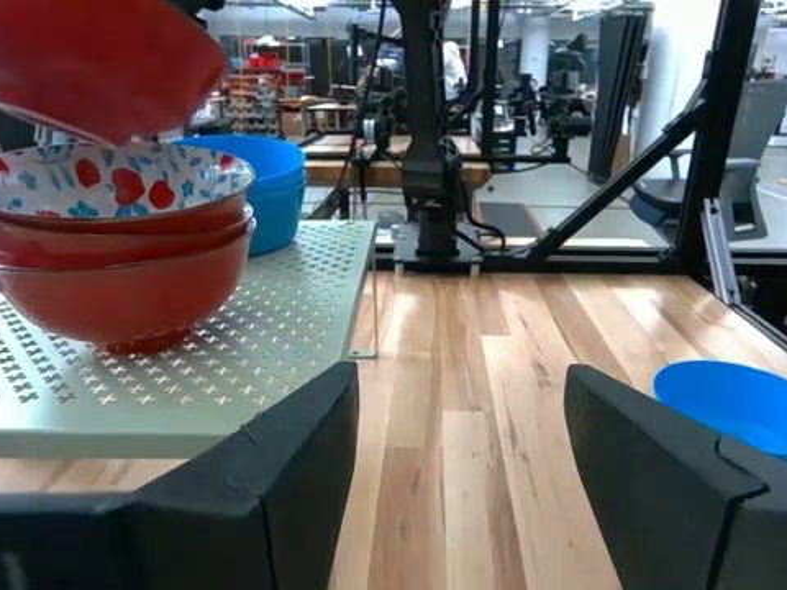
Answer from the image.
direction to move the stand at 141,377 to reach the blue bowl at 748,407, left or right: right
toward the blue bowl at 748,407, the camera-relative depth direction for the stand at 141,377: farther
